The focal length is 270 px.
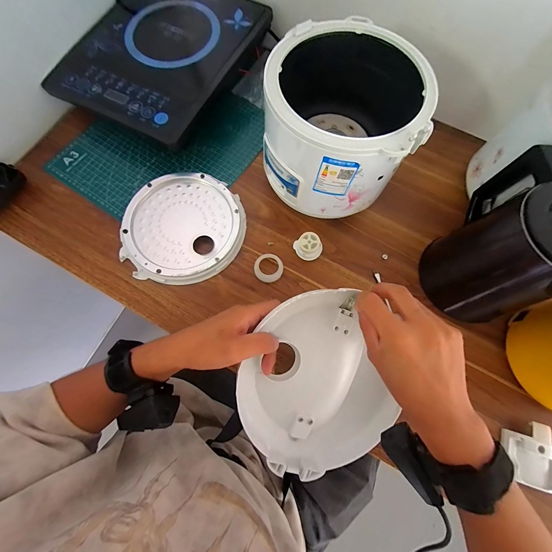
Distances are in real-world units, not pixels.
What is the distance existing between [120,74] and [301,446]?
64.6 centimetres

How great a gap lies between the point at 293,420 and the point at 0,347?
0.815 metres

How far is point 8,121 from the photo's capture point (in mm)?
446

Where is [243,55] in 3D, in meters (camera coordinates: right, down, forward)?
(-0.060, -0.402, 0.485)

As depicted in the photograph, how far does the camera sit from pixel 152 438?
0.344 m

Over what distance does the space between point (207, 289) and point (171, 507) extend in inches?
10.12

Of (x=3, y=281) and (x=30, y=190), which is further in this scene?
(x=3, y=281)

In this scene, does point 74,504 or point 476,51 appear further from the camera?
point 476,51

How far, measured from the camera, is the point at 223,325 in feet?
0.904

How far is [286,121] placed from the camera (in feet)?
0.983

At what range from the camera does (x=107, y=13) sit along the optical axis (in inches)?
20.14

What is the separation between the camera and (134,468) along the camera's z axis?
1.004ft

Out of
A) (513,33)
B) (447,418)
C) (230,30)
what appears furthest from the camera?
(230,30)

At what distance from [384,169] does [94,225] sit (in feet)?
1.541

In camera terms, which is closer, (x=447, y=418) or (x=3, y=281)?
(x=447, y=418)

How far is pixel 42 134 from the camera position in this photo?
0.530 metres

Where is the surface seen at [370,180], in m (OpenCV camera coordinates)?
(0.124, -0.125, 0.347)

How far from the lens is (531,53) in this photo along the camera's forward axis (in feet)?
1.350

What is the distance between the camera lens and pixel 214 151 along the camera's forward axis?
1.636 feet

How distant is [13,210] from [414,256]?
694 mm

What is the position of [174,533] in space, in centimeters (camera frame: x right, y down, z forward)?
(-9.1, 23.0, 23.8)

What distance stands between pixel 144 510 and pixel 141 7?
2.662 feet

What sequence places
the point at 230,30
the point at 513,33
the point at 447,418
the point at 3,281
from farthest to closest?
the point at 3,281
the point at 230,30
the point at 513,33
the point at 447,418
